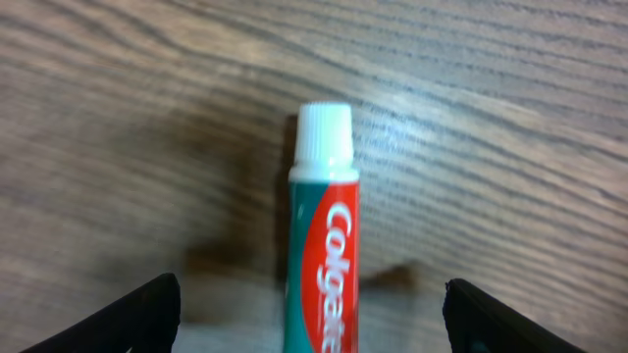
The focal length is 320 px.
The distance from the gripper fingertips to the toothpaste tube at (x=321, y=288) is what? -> 0.4cm
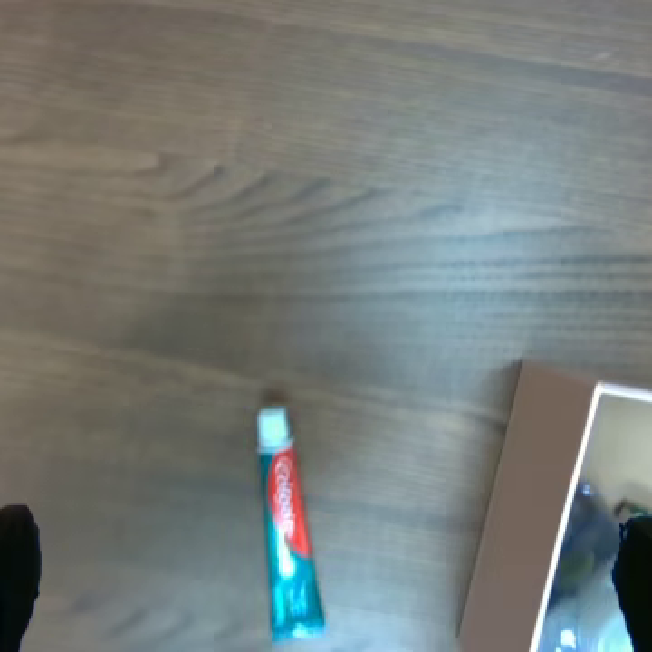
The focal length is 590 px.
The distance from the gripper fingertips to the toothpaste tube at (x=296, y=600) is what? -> 29.9cm
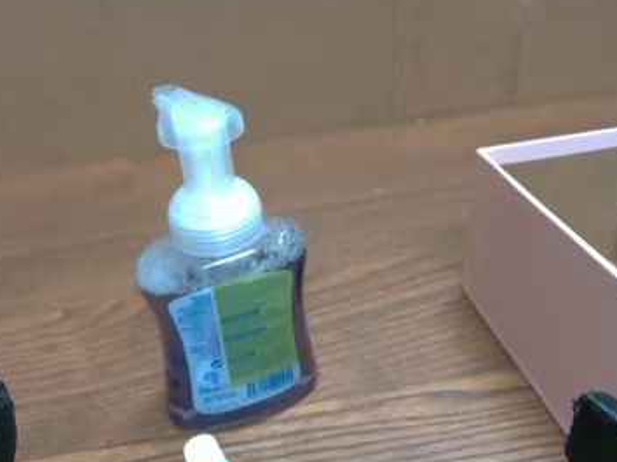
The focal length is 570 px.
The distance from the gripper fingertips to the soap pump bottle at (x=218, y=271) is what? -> 16.0cm
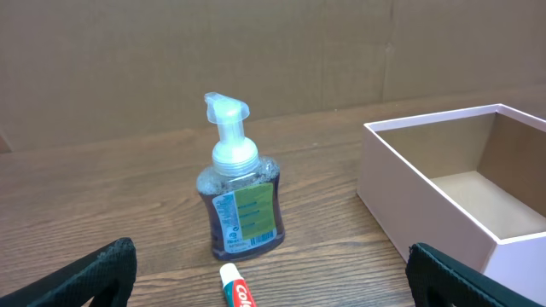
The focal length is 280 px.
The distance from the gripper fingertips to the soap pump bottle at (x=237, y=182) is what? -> 16.0cm
